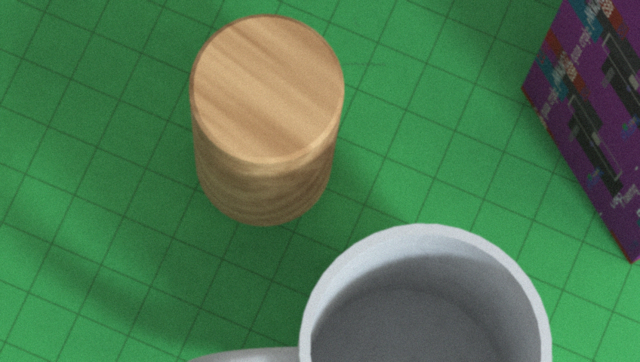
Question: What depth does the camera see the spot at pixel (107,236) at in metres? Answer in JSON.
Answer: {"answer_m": 0.686}

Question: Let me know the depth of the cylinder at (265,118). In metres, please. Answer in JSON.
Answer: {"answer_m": 0.603}

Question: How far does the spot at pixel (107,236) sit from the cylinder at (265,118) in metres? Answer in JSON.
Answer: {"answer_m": 0.104}

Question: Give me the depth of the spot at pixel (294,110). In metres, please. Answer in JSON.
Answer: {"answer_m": 0.604}

